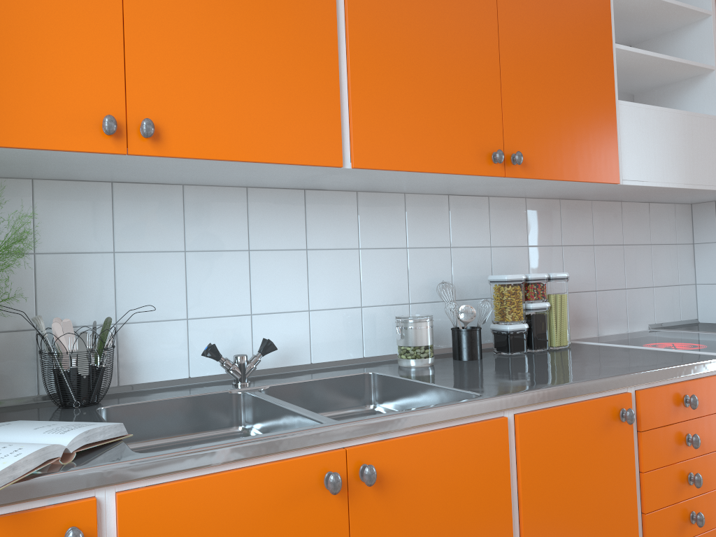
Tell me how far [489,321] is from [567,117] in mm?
752

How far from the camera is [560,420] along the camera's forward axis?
1.44 metres

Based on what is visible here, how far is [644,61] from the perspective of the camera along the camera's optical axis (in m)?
2.27

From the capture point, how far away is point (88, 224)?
62.5 inches

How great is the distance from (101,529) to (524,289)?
1.49 meters

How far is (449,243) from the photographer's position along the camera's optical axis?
2.16 metres

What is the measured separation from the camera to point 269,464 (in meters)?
1.09

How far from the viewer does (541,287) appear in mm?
2079

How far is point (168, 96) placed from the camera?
52.8 inches

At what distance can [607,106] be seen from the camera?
2.06 meters

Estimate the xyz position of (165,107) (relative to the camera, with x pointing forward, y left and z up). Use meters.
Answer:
(1.34, 0.38, 0.33)

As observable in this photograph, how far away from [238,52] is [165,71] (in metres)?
0.18

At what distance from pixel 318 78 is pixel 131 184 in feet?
1.87

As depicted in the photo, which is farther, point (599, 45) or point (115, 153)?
point (599, 45)

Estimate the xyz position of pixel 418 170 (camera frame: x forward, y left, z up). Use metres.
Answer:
(1.66, -0.21, 0.24)

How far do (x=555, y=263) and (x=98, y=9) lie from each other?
1.84 m

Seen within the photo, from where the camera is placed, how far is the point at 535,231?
2.37 metres

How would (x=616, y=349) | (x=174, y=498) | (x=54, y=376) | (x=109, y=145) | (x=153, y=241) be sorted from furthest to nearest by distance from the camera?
(x=616, y=349) > (x=153, y=241) > (x=54, y=376) > (x=109, y=145) > (x=174, y=498)

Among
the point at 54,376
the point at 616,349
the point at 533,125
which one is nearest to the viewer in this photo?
the point at 54,376

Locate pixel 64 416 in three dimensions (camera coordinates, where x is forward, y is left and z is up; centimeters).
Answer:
(133, 59, -33)

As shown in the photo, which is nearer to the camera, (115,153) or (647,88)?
(115,153)

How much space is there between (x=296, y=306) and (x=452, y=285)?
607mm

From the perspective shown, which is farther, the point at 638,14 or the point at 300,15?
the point at 638,14
